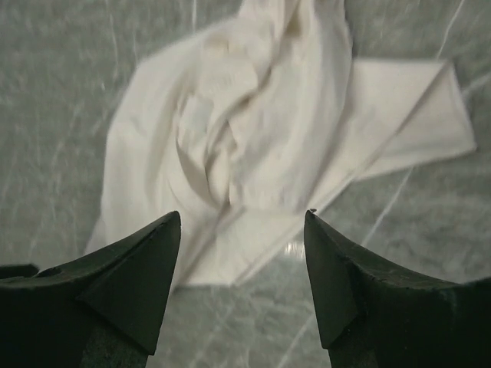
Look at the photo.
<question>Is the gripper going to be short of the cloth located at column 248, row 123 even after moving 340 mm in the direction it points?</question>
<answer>No</answer>
